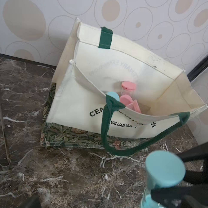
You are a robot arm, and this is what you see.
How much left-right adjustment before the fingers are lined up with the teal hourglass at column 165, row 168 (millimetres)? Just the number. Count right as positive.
62
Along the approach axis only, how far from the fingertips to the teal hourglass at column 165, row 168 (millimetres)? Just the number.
62
